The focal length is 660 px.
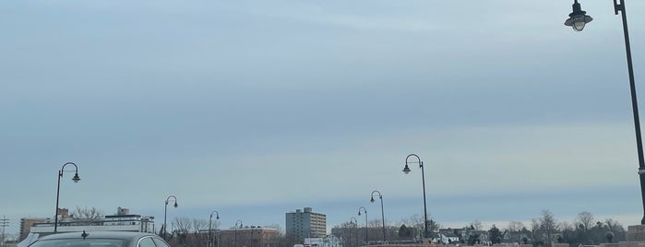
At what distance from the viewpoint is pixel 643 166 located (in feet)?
42.1

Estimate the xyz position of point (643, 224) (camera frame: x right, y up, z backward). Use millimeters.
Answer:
(6911, -2175, -14281)

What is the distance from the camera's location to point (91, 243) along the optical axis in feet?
28.8

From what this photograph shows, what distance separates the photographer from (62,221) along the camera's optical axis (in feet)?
240

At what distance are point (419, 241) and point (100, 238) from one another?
46968 millimetres

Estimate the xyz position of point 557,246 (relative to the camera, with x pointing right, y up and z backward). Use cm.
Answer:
(1022, -535, -2881)

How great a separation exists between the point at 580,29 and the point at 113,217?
72.2 meters

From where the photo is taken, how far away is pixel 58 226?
5666 centimetres

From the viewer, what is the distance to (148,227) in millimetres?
75562

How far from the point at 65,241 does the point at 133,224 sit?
49.0 m

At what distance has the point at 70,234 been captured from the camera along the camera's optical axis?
30.6 ft

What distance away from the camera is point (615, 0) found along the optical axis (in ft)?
45.7

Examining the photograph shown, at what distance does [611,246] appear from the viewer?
1897 centimetres

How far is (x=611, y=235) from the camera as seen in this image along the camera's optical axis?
83.2ft

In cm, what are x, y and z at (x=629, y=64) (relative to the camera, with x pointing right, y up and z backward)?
(624, 121, -1348)
